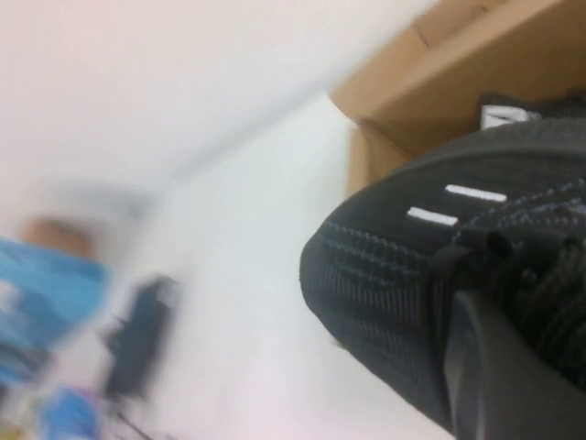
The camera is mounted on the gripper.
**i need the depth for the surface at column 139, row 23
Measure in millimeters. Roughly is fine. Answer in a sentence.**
The camera is separated from the surface at column 139, row 23 by 742 mm.

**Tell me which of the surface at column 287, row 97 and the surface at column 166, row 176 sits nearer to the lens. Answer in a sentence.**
Between the surface at column 166, row 176 and the surface at column 287, row 97, the nearer to the camera turns out to be the surface at column 287, row 97.

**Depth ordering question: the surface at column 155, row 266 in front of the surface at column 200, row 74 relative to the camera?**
no

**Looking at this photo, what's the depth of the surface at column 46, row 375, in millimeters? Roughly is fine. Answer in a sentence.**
The z-distance from the camera to the surface at column 46, row 375 is 1085 mm.

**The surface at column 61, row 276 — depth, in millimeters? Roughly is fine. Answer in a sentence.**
The estimated depth of the surface at column 61, row 276 from the camera is 1025 mm.

